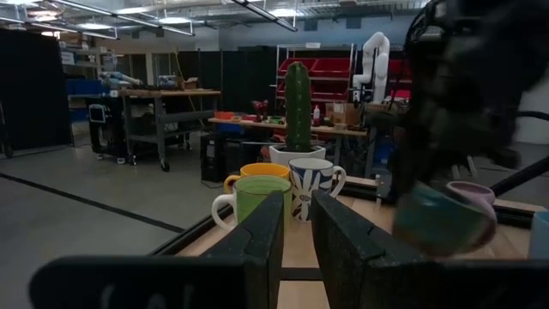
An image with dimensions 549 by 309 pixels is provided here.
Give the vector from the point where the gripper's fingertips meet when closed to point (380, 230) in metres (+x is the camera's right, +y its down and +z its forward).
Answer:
(0.017, 0.000, -0.038)

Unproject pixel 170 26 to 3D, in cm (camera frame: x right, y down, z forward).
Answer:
(-203.2, -250.2, 528.5)

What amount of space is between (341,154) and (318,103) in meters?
0.637

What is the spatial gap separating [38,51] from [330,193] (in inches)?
195.22

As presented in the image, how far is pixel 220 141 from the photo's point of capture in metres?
3.237

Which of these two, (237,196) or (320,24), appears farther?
(320,24)

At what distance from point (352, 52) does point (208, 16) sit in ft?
10.095

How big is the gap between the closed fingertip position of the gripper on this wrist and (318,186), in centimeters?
39.0

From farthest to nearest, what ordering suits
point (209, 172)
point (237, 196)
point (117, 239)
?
point (209, 172), point (117, 239), point (237, 196)

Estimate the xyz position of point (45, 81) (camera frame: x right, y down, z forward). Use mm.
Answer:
(-3284, -1078, 3914)

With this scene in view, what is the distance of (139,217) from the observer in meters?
2.329

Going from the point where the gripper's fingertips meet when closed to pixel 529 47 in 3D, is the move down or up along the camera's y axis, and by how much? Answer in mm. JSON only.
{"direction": "up", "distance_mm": 114}

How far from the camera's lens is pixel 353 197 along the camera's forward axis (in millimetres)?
761

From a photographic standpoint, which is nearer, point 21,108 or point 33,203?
point 33,203

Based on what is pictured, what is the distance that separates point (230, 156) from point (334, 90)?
154.1 cm

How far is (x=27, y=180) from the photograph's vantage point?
117.37 inches

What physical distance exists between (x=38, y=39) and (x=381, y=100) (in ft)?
14.960

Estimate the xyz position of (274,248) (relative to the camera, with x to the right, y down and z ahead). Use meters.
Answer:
(0.000, 0.022, 0.067)

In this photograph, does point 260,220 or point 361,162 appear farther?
point 361,162

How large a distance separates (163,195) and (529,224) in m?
2.798

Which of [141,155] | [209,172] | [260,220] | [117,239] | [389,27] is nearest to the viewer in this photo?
[260,220]

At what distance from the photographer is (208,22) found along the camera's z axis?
5.292 metres

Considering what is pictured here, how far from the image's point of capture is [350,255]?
0.067m

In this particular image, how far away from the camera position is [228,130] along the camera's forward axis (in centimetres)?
344.5

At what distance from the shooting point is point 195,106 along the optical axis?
408.5 centimetres

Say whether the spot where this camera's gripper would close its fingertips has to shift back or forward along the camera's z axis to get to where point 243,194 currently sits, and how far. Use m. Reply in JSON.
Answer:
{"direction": "forward", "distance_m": 0.274}

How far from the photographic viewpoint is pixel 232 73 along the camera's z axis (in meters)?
4.436
